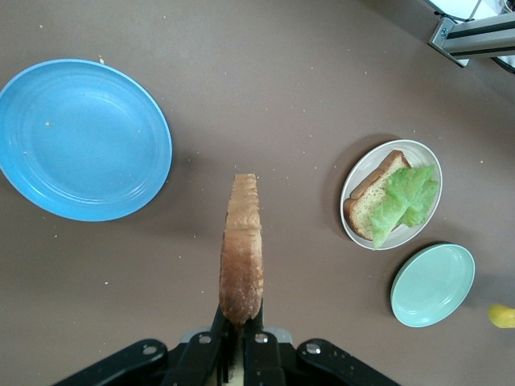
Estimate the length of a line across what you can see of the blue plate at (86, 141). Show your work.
Physical size: about 19.6 cm
Edges: (86, 60), (86, 220)
Size in the image = 220 - 60 = 160 px
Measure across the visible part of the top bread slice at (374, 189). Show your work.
Physical size: about 14.7 cm
Edges: (353, 230), (395, 150)
Size in the image = sqrt((395 - 353)^2 + (230 - 150)^2) = 90 px
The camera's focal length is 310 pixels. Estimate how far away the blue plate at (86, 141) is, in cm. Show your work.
Distance = focal length * physical size / size in the image = 310 * 19.6 / 160 = 38.0 cm
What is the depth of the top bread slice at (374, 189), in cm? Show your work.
Distance = focal length * physical size / size in the image = 310 * 14.7 / 90 = 50.6 cm
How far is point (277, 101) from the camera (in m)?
0.44
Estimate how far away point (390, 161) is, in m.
0.50
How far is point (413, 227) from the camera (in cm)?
56.5
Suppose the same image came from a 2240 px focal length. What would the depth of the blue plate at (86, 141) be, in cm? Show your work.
Distance = focal length * physical size / size in the image = 2240 * 19.6 / 160 = 274.4 cm
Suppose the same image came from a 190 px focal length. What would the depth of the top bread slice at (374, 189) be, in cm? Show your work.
Distance = focal length * physical size / size in the image = 190 * 14.7 / 90 = 31.0 cm
